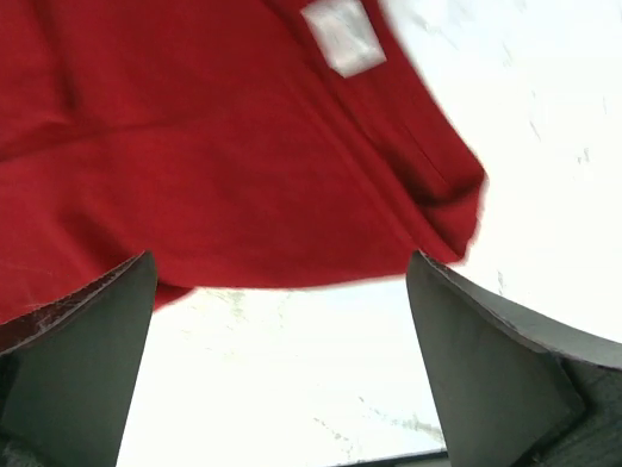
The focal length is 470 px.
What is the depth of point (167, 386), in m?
0.324
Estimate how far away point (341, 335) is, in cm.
26.8
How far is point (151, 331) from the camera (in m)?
0.299
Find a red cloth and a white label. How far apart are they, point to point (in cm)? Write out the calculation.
Red cloth: at (125, 92), depth ≈ 21.5 cm
White label: at (337, 18), depth ≈ 17.7 cm
Difference in the image plane ≈ 9.6 cm
Depth difference = 21.5 - 17.7 = 3.8 cm
Straight-line distance = sqrt(difference in the image plane^2 + depth difference^2) = sqrt(9.6^2 + 3.8^2) = 10.3 cm
